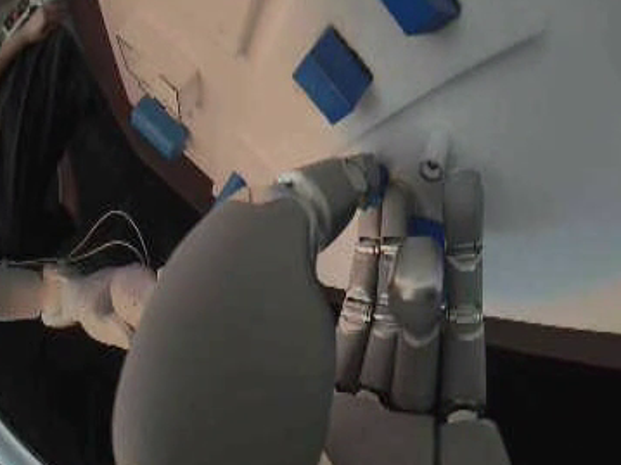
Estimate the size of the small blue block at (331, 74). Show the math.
Physical span ≈ 2.1 cm
Opposite edges: (310, 51), (356, 102)
Span in pixels = √((356 - 310)² + (102 - 51)²) = 69 px
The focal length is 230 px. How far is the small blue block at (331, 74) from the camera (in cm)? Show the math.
Distance = focal length · physical span / span in pixels = 230 · 2.1 / 69 = 7.0 cm
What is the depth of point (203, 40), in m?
0.11
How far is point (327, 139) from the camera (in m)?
0.12
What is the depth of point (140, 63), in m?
0.13
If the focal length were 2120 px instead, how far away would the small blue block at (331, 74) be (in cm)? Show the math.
Distance = focal length · physical span / span in pixels = 2120 · 2.1 / 69 = 64.5 cm
